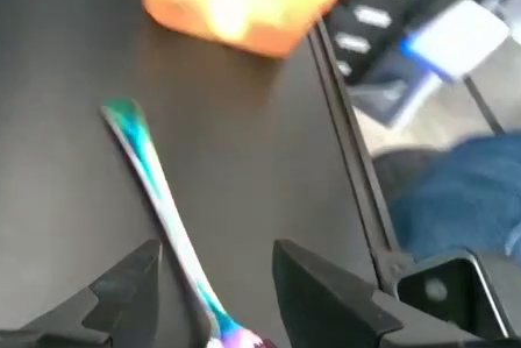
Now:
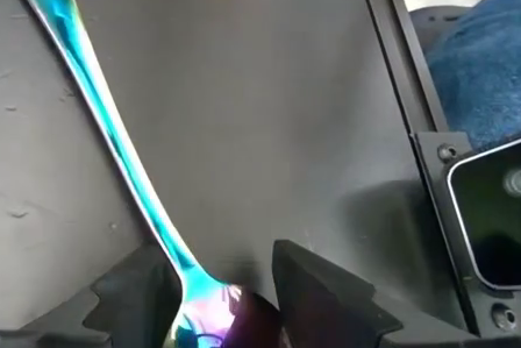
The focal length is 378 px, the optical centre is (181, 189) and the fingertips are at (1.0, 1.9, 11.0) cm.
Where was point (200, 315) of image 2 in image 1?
out of view
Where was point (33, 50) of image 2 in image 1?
[106, 155]
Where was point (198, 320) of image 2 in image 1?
out of view
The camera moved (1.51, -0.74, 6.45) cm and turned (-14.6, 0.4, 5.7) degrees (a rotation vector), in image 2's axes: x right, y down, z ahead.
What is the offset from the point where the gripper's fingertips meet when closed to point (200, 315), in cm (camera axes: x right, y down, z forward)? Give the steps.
Match in image 1: out of view, so can't triangulate
Depth ≈ 10.3 cm
Right of the camera = (x - centre x) × depth / focal length = (200 - 181) × 10.3 / 378 = 0.5 cm
Down from the camera = (y - centre y) × depth / focal length = (315 - 189) × 10.3 / 378 = 3.4 cm
Offset = (right, down, depth) - fingertips = (0.5, 3.4, 10.3) - (1.0, 1.9, 11.0) = (-0.5, 1.5, -0.7) cm
Between the fingers? maybe
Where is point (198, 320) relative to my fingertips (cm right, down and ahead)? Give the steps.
Match in image 1: out of view, so can't triangulate
Depth ≈ 10.3 cm
Right of the camera = (x - centre x) × depth / focal length = (198 - 181) × 10.3 / 378 = 0.5 cm
Down from the camera = (y - centre y) × depth / focal length = (320 - 189) × 10.3 / 378 = 3.6 cm
Offset = (right, down, depth) - fingertips = (0.5, 3.6, 10.3) - (1.0, 1.9, 11.0) = (-0.5, 1.7, -0.7) cm
Between the fingers? maybe
